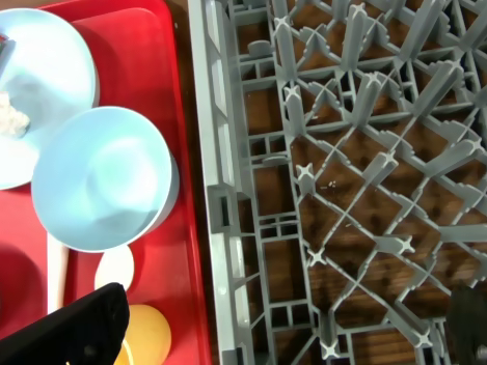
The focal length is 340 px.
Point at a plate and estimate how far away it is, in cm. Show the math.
Pixel: (43, 69)
Edges: (16, 186), (44, 11)
Size in pixels = sqrt((44 - 16)^2 + (186 - 11)^2) = 177 px
Actual size ≈ 17.3 cm
Depth = focal length * actual size / size in pixels = 340 * 17.3 / 177 = 33.2 cm
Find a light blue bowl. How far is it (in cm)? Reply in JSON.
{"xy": [105, 176], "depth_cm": 31.3}
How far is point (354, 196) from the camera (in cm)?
28.8
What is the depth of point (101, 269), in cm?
29.6
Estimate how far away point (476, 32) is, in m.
0.27
